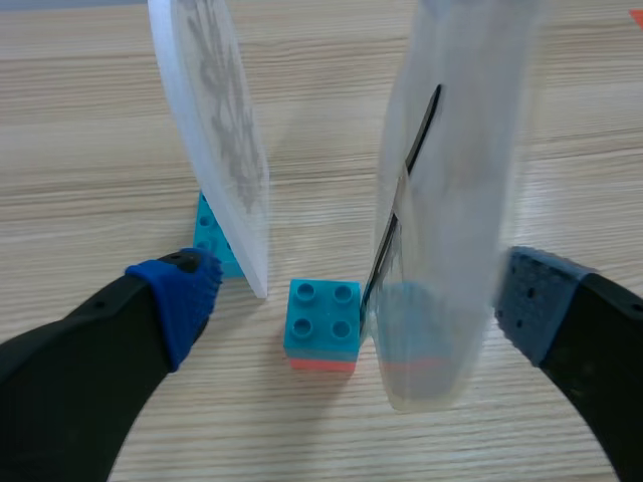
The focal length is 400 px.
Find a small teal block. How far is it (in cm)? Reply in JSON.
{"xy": [323, 316], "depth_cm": 17.3}
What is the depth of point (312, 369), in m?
0.194
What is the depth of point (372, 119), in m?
0.279
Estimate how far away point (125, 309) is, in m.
0.080
